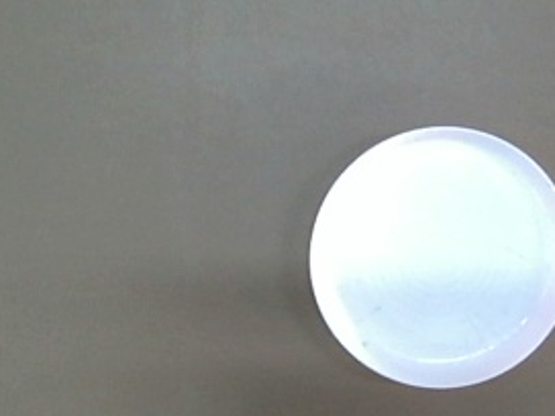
- Give me the range from the camera to the surface at (378, 98). I need it in inches. Tell me briefly.
- Roughly 21.8 inches.
- How far off is the surface at (231, 153) from whoever took this picture, in inches? Tell me briefly.
- The surface at (231, 153) sits about 22.2 inches away.
- Determine the distance from the surface at (133, 225) to the surface at (98, 229). I need it in inches. Tell me briefly.
- I get 1.0 inches.
- What's the camera's distance to the surface at (133, 225), in inches? Tell me briefly.
- Close to 22.6 inches.
- At what distance from the camera does the surface at (41, 217) appear, in inches? Tell me briefly.
- Around 22.8 inches.
- Could you estimate how far the surface at (29, 29) is from the camera, in inches? Tell me briefly.
- Somewhere near 22.3 inches.
